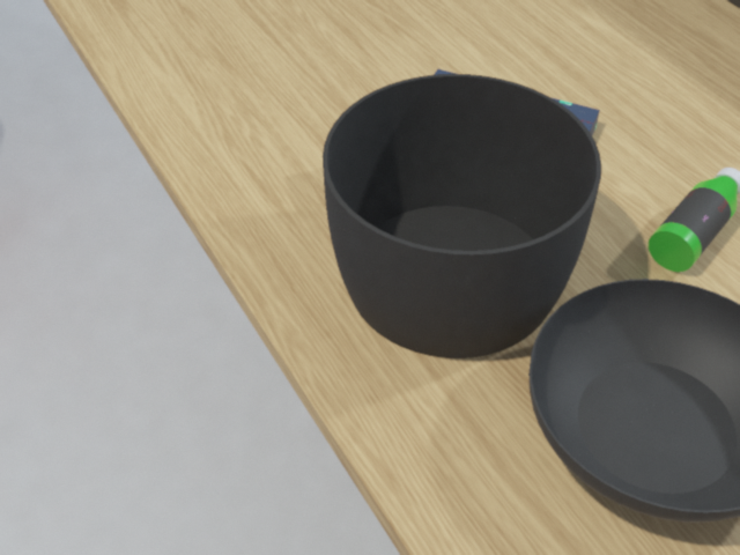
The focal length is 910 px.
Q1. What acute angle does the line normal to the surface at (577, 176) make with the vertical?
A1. ~88°

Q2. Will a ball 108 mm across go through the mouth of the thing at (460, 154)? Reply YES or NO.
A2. YES

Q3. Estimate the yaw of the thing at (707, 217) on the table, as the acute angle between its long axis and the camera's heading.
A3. ~40°

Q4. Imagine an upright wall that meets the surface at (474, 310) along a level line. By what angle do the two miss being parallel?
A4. ~4°

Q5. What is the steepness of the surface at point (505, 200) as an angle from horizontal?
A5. ~76°

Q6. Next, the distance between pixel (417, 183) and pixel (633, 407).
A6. ~324 mm

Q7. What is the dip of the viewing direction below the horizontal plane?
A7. ~47°

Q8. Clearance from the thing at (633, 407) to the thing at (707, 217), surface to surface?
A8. ~72 mm

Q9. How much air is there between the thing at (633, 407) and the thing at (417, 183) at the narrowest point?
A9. ~11 mm

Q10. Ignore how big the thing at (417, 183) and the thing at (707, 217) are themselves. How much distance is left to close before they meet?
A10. ~86 mm

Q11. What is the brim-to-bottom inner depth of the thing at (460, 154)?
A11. ~156 mm

